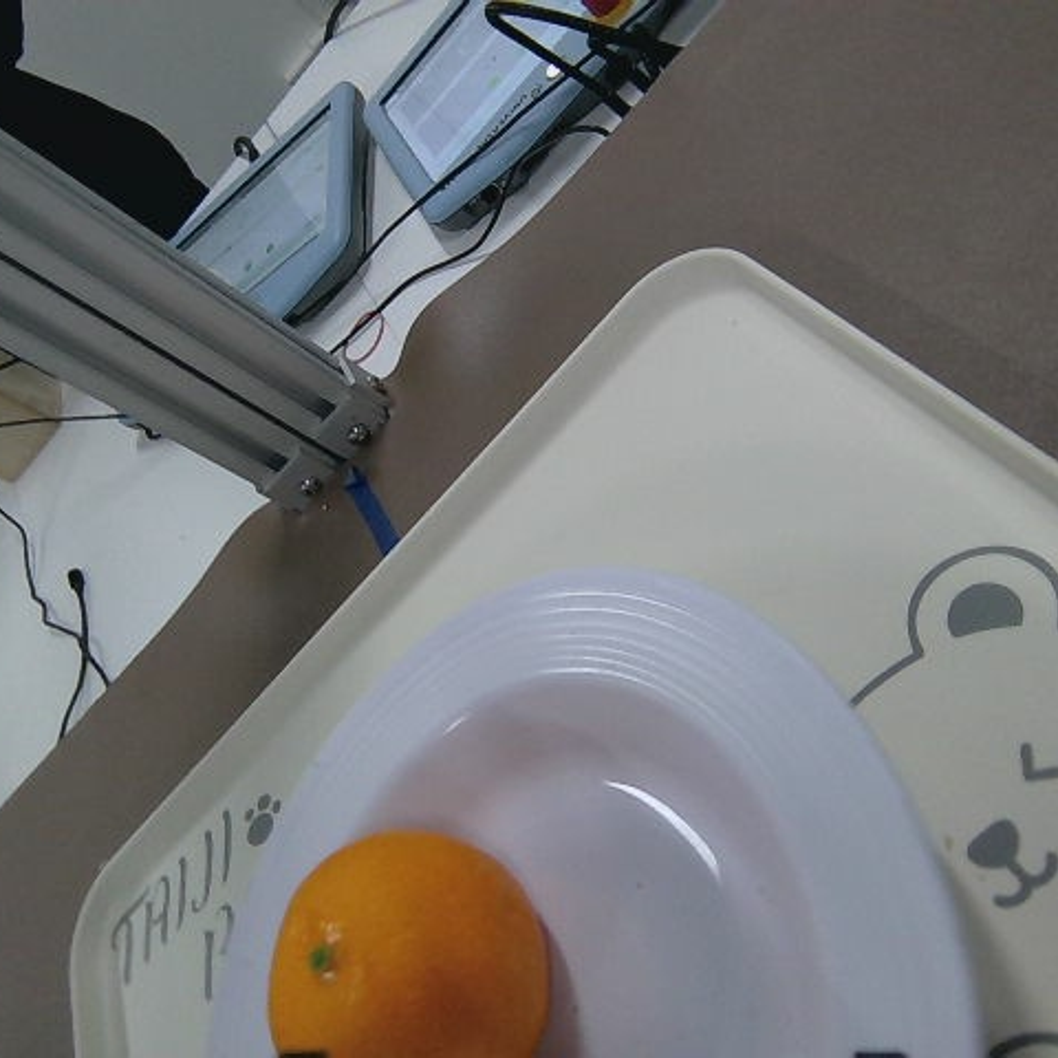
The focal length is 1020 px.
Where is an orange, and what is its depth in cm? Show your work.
Position in the image: (411, 946)
Endpoints: (276, 944), (543, 944)
Span in pixels = 543 − 276 = 267 px
Physical span ≈ 6.1 cm
Distance from the camera = focal length × physical span / span in pixels = 1020 × 6.1 / 267 = 23.3 cm
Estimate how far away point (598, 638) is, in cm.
24.3
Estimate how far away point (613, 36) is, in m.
0.438
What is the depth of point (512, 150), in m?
0.622
